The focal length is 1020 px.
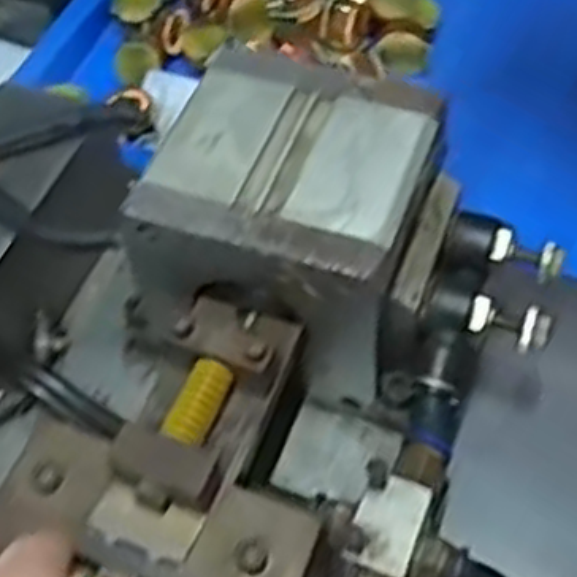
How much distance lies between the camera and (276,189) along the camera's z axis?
1.158ft

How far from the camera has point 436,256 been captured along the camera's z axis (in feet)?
1.24

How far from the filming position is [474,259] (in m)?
0.38

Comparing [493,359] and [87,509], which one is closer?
[87,509]

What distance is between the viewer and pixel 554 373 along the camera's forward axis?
1.331ft

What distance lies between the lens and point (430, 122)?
366mm

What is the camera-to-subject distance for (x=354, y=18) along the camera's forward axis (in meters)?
0.54

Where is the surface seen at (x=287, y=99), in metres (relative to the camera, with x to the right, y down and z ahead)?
(0.000, -0.071, 0.376)

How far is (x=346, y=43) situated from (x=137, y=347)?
0.22 metres

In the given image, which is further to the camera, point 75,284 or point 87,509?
point 75,284

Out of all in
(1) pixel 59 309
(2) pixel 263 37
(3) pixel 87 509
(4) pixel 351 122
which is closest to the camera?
(3) pixel 87 509

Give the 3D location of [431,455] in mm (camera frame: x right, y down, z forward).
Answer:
(47, 54, 349)

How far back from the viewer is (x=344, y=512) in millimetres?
343

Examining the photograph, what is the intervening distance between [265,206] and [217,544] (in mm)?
110

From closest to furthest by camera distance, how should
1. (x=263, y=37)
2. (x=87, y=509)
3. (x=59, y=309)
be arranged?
(x=87, y=509) < (x=59, y=309) < (x=263, y=37)

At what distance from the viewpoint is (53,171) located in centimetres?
40.2

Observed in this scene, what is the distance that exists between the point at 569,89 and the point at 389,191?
0.818 feet

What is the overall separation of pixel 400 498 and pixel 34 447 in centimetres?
12.0

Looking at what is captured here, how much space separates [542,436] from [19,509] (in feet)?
0.63

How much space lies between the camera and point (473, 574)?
1.082 ft

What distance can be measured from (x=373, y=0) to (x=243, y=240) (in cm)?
26.4

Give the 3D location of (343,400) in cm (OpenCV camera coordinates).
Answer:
(2.0, 4.1, 39.6)

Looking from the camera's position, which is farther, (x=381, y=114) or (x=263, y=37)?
(x=263, y=37)
